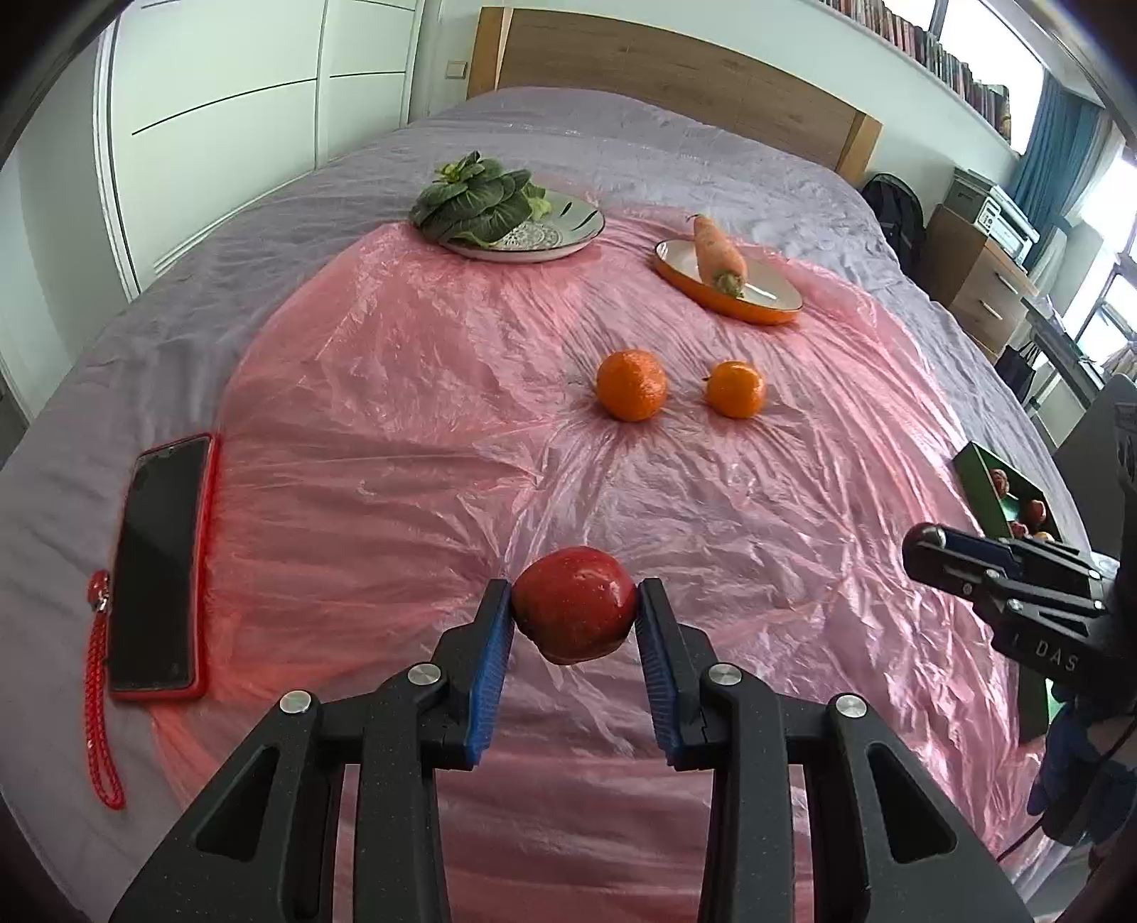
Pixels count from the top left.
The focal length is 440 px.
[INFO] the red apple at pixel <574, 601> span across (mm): 31
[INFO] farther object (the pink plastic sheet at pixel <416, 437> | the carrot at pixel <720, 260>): carrot
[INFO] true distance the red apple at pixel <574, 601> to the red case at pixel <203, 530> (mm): 205
